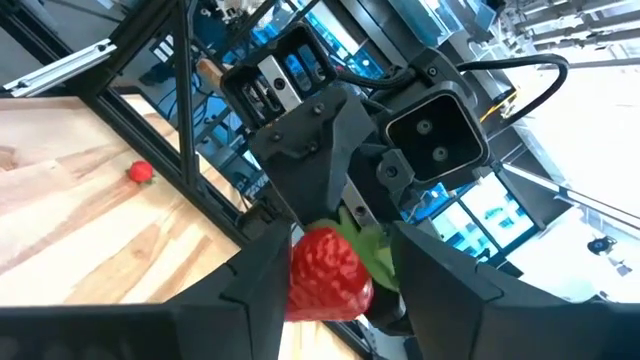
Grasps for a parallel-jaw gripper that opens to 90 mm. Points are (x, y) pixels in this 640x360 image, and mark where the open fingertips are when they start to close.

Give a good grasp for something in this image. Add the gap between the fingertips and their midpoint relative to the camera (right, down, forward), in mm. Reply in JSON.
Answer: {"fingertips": [[122, 160], [155, 188]], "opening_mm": 62, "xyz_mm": [-275, -4, 497]}

